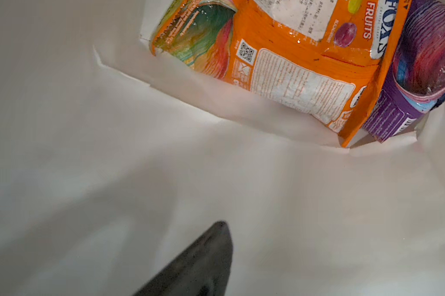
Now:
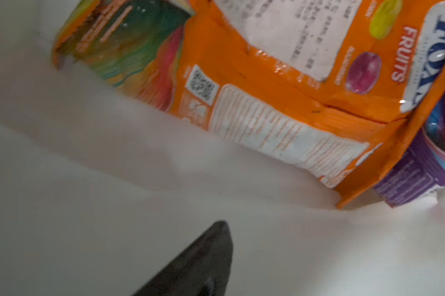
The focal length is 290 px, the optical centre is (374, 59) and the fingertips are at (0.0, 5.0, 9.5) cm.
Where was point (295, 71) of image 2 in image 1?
[302, 35]
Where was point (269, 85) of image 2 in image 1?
[287, 45]
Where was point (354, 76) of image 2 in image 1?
[339, 37]
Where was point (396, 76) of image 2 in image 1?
[366, 35]
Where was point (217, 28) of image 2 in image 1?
[254, 13]
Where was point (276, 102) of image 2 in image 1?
[292, 56]
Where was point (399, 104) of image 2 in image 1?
[369, 52]
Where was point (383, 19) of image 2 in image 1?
[356, 0]
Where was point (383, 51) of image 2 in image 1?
[357, 21]
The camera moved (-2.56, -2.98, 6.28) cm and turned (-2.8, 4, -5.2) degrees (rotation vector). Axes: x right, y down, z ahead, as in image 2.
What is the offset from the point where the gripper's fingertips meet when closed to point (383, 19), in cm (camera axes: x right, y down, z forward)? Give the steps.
In image 1: (356, 0)
Lens distortion: small
Corrected for the turn = (356, 0) rotated by (2.8, -4, 5.2) degrees = (341, -18)
Shift in x = 341 − 383 = -42 px
Pixels from centre = 341 − 374 = -33 px
Depth = (focal length × move right − pixels from centre × move ahead) ÷ shift = (290 × (-2.56) − (-33) × 6.28) ÷ (-42) = (-742.4 − (-207.24)) ÷ (-42) = -535.16 ÷ (-42) = 12.7 cm
Right of the camera ≈ 0.4 cm
Down from the camera ≈ -1.6 cm
Offset = (right, down, depth) − fingertips = (0.4, -1.6, 12.7) − (0.0, 5.0, 9.5) = (0.4, -6.6, 3.2) cm
Is that point where the fingertips would close? no
